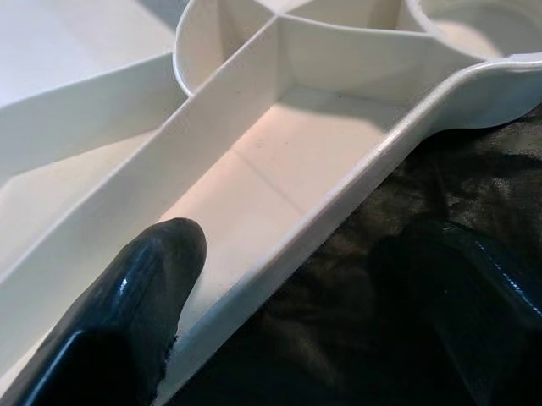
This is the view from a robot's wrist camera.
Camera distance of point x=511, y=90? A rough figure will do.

Approx. 10 cm

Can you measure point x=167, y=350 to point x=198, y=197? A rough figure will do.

Approx. 6 cm

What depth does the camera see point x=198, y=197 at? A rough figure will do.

Approx. 13 cm

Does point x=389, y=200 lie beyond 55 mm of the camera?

Yes

